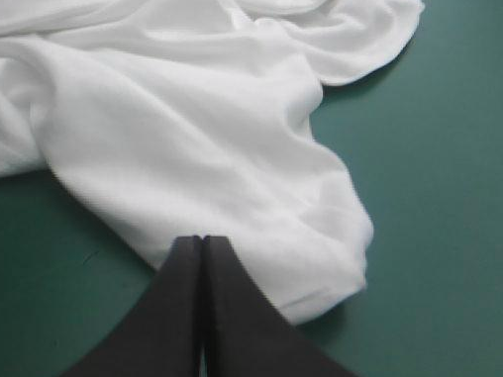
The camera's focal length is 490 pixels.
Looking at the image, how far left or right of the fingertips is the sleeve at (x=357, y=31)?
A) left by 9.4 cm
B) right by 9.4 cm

B) right by 9.4 cm

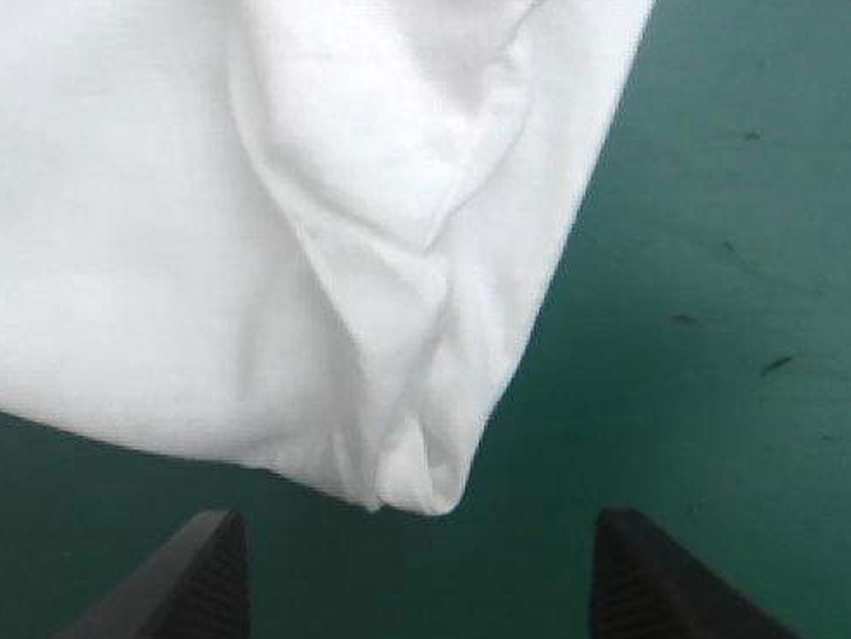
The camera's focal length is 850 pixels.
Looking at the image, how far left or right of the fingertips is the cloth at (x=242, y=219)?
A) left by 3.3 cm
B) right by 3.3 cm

A) left by 3.3 cm

